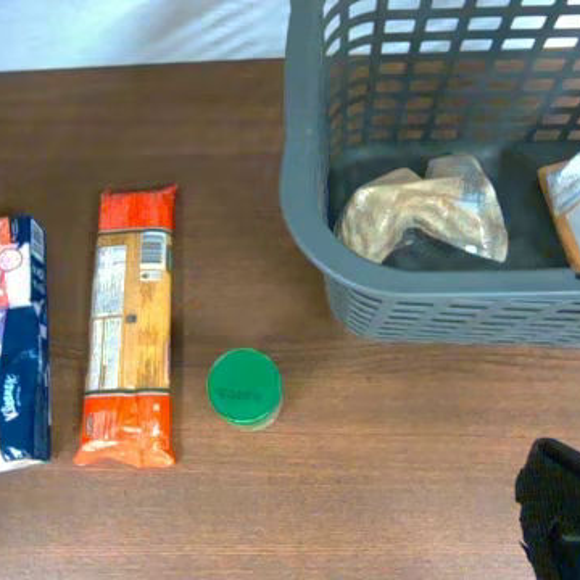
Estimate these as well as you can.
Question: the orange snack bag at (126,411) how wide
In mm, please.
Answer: Looks like 84 millimetres.

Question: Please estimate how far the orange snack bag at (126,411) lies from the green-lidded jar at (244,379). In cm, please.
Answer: Looks like 13.3 centimetres.

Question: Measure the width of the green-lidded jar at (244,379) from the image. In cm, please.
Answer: About 6.5 centimetres across.

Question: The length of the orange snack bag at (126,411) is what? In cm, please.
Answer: I'd put the orange snack bag at (126,411) at 29.3 centimetres.

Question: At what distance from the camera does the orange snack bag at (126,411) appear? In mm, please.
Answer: 512 millimetres, roughly.

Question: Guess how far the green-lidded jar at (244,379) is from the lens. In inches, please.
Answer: 18.2 inches, roughly.

